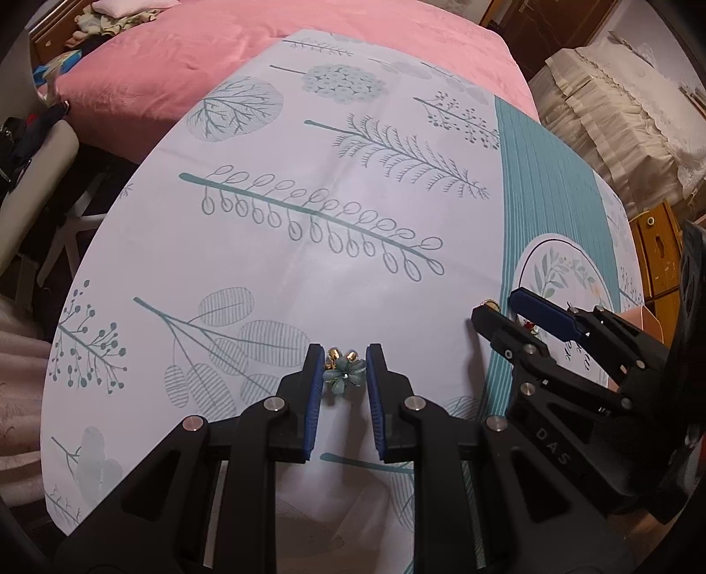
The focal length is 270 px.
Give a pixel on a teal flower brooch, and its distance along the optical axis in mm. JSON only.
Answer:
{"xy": [342, 371], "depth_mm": 130}

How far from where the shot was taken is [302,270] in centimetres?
15.1

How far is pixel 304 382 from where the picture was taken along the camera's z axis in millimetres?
92

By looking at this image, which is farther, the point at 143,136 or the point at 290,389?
the point at 143,136

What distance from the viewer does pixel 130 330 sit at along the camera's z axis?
12.0 cm

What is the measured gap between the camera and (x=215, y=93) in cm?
19.2

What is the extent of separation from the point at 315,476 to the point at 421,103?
0.322 m

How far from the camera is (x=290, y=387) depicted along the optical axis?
0.291 feet

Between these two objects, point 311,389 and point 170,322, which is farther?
point 170,322

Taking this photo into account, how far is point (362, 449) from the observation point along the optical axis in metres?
0.124

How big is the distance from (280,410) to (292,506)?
90 mm

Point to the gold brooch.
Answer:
(490,303)

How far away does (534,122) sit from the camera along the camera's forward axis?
289mm

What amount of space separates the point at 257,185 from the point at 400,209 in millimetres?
97

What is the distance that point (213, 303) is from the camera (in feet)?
0.446

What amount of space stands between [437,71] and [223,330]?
387 millimetres

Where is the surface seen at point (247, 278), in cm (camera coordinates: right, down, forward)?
(-5.5, 0.0, 14.4)

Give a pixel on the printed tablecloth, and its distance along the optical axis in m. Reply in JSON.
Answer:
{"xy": [336, 230], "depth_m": 0.163}

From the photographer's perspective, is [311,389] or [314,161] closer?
[311,389]

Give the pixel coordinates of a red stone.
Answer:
(530, 328)

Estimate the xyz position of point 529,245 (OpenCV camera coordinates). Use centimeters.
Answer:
(15.7, -2.8, 19.3)
